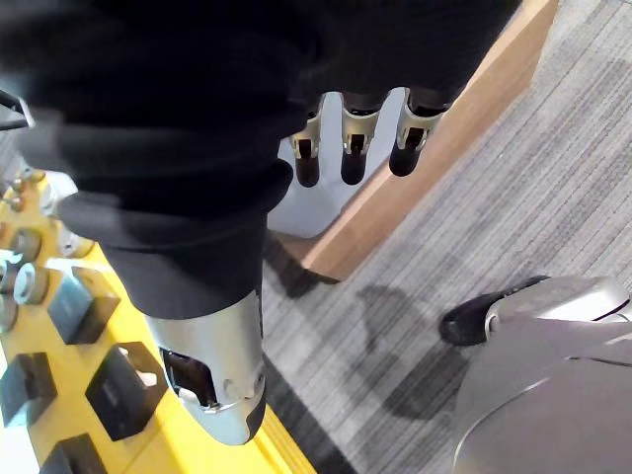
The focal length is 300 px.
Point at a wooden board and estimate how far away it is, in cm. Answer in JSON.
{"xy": [387, 197], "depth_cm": 48.7}
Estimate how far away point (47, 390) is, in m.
0.580
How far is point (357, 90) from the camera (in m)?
0.072
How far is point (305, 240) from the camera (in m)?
0.457
